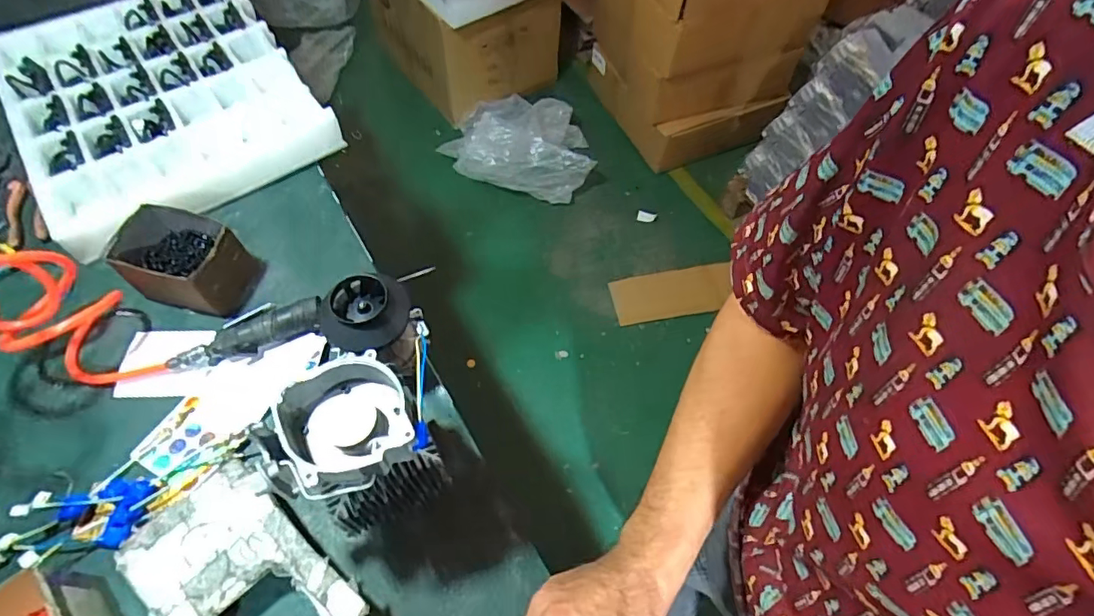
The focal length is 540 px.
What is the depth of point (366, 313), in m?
0.635
